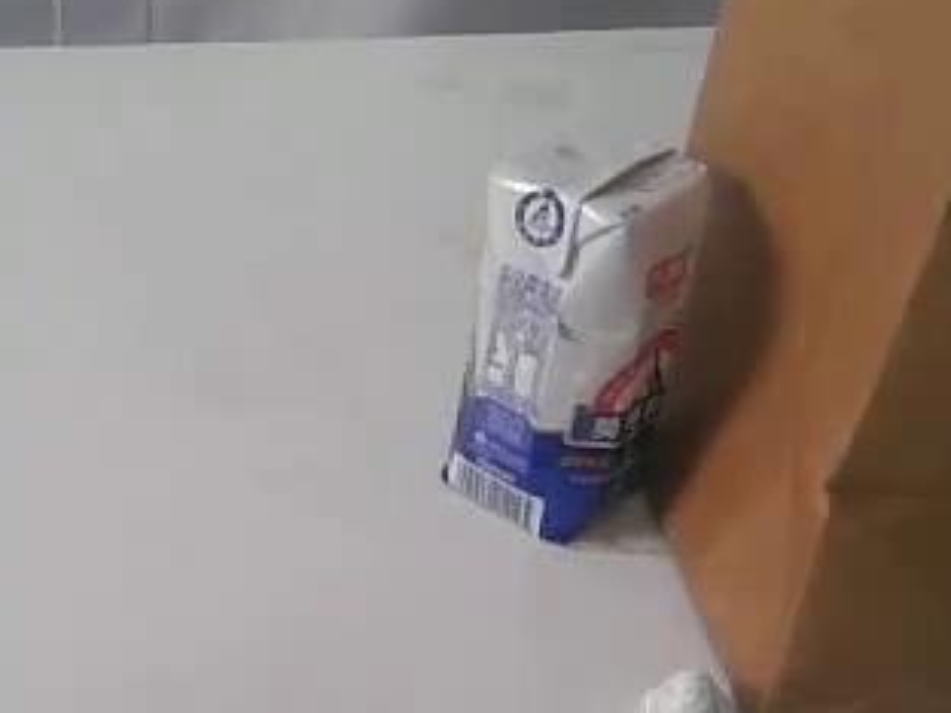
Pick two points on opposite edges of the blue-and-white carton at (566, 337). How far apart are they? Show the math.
Actual span ≈ 5.1 cm
Endpoints: (476, 324), (675, 354)
Apparent span = √((675 - 476)² + (354 - 324)²) = 201 px
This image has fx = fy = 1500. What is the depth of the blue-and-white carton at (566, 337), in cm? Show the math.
Depth = focal length × actual span / apparent span = 1500 × 5.1 / 201 = 38.1 cm
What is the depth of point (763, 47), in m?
0.358
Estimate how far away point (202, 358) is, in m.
0.485
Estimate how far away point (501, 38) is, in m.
0.756
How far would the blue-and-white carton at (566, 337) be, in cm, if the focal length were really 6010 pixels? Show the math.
Depth = focal length × actual span / apparent span = 6010 × 5.1 / 201 = 152.5 cm
